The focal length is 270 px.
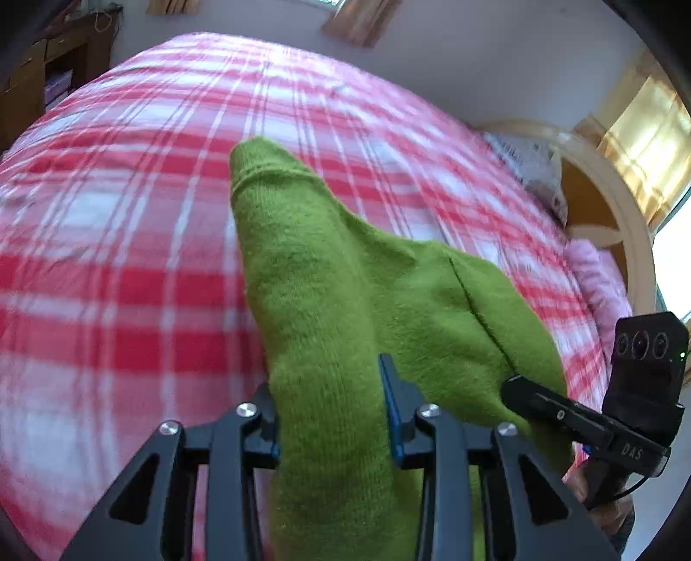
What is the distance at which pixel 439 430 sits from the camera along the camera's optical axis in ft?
0.230

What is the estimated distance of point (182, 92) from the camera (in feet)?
0.859

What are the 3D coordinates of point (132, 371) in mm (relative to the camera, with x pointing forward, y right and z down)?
(113, -118, 45)

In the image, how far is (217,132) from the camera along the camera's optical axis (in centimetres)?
24.3

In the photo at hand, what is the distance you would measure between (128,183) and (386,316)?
240 millimetres

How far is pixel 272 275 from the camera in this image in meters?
0.109

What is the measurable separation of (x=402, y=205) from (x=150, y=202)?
28.4 centimetres

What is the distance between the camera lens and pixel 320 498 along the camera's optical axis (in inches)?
2.84

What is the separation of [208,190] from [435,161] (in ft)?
1.528

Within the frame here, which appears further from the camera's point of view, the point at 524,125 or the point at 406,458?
the point at 524,125

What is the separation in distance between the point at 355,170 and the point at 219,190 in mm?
182

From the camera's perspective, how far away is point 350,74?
0.715 m

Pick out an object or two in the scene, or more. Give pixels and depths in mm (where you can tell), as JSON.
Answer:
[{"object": "pink pillow", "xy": [600, 276]}, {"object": "small green knit sweater", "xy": [328, 276], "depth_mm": 112}, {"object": "round wooden headboard", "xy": [605, 185]}]

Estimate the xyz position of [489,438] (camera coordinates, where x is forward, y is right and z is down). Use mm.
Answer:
(68, 51, 48)

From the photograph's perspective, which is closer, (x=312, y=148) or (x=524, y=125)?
(x=312, y=148)

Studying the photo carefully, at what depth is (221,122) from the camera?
0.257 metres

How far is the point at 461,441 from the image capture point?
64mm

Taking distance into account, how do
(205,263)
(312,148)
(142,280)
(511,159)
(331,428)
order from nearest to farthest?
1. (331,428)
2. (142,280)
3. (205,263)
4. (312,148)
5. (511,159)
